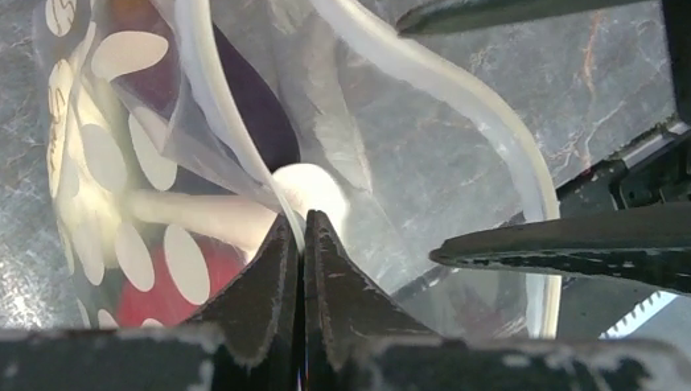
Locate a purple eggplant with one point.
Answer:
[250, 99]

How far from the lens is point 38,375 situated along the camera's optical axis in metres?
0.032

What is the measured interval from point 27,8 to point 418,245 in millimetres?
293

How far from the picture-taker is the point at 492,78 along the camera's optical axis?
44.0cm

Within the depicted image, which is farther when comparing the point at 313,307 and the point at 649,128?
the point at 649,128

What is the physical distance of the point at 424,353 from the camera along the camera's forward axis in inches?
1.34

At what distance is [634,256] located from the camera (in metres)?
0.123

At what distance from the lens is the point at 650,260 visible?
0.401ft

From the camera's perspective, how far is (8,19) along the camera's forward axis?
1.012 ft

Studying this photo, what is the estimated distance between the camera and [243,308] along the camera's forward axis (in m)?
0.087

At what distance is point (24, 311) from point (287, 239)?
0.259 m

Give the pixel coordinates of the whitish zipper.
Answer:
(402,60)

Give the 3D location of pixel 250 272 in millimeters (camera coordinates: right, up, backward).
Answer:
(-17, -14, -103)

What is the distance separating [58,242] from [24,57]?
109 millimetres

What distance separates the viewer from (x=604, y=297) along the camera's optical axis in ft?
1.560

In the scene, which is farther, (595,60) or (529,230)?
(595,60)

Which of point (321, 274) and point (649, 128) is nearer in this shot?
point (321, 274)

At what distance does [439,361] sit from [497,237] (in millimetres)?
110

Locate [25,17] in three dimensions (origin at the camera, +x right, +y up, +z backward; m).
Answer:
(-0.186, 0.103, -0.312)
